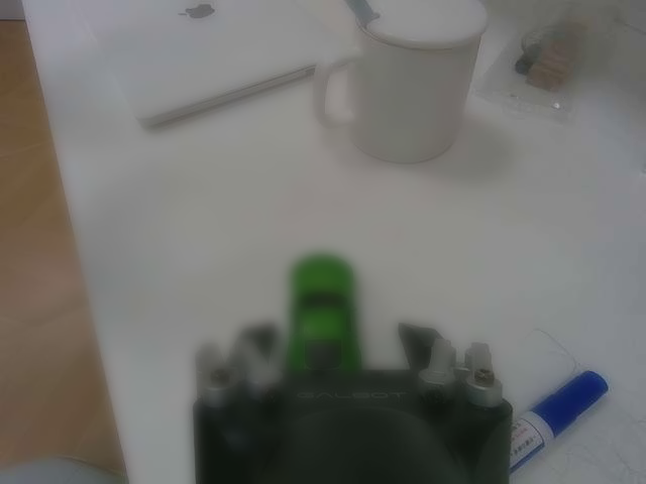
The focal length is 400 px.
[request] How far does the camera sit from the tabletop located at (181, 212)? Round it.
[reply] About 0.28 m.
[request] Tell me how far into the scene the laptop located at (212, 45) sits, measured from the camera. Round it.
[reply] About 0.39 m.
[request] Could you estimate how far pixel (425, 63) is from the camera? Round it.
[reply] About 0.24 m.
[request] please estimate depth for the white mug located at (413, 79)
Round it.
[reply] About 0.25 m.
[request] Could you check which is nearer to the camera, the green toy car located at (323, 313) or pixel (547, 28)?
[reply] The green toy car located at (323, 313).
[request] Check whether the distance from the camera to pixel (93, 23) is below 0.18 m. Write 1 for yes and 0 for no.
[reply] 0
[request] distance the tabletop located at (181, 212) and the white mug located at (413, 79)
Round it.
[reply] About 0.18 m.
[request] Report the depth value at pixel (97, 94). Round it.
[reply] About 0.37 m.
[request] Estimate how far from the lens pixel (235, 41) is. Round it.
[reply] About 0.40 m.
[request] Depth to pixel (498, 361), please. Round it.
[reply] About 0.22 m.
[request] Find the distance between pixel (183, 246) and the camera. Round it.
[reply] About 0.27 m.
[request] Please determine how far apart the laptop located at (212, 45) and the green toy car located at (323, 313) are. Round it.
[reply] About 0.32 m.
